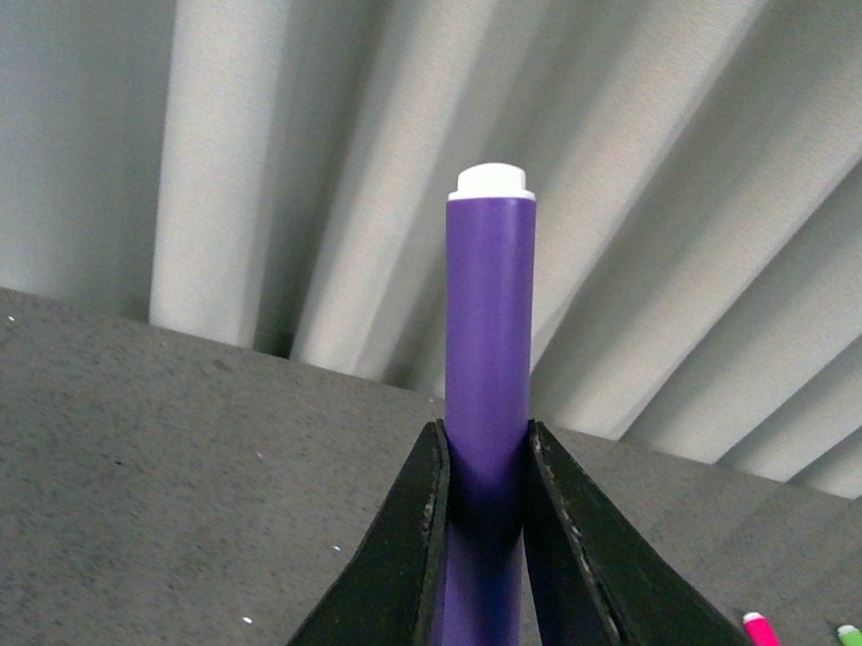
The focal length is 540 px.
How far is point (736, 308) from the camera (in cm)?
46.5
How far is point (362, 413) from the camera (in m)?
0.43
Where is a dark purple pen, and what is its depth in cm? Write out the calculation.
Pixel: (492, 209)
Opposite edges: (446, 404), (528, 404)
Size in pixels = 528 - 446 = 82 px
Real size ≈ 1.4 cm
Depth = focal length * real size / size in pixels = 540 * 1.4 / 82 = 9.2 cm
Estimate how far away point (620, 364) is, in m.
0.47
